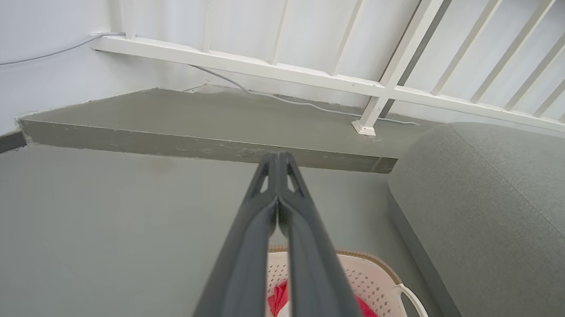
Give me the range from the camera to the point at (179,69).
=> about 839 millimetres
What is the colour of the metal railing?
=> The metal railing is white.
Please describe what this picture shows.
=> The picture shows a dark gripper pointing over a grey floor, with a light-coloured basket containing something red beneath it, a grey upholstered piece of furniture to the right, and a raised ledge with a railing and a cable behind.
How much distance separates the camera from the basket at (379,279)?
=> about 474 millimetres
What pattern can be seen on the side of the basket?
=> The side of the basket is perforated with many small holes.
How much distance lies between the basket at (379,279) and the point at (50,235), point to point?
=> about 631 millimetres
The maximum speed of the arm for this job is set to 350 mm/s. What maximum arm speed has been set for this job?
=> The maximum arm speed has been set to 350 mm/s.
